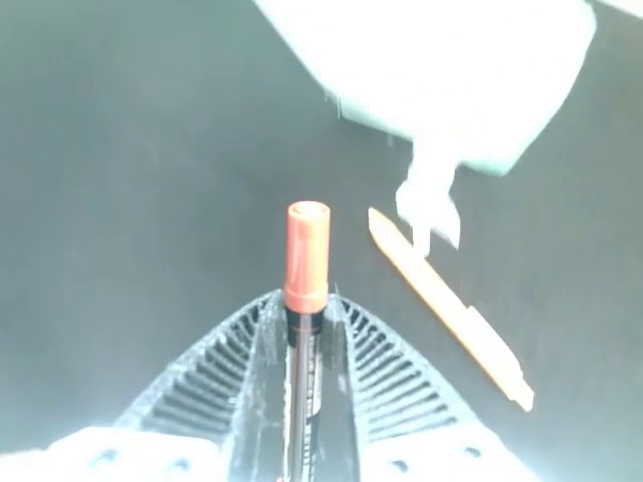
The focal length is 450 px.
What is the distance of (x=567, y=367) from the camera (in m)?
0.279

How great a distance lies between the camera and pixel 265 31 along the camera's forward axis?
362mm

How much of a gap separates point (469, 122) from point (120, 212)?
0.851 ft

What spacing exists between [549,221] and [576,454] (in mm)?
144

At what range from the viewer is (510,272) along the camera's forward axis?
11.75 inches

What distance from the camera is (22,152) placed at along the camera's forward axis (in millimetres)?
336

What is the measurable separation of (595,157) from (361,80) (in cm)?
17.6

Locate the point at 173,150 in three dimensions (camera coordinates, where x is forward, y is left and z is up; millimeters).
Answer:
(334, 117, 67)

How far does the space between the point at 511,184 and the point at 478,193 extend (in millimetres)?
24

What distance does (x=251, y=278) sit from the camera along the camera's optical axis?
306mm

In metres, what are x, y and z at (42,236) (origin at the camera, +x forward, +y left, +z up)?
(0.316, 0.201, 0.003)

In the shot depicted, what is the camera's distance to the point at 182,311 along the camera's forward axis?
0.300 m

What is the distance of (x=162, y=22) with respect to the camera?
1.205 feet

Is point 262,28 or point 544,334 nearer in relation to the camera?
point 544,334

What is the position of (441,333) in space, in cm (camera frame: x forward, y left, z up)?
(28.9, -7.0, -5.9)

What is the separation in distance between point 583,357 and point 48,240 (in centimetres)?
36.0

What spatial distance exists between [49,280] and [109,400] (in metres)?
0.092

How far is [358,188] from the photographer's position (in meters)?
0.321

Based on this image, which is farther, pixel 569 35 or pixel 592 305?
pixel 569 35

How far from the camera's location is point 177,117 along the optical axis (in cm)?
34.2
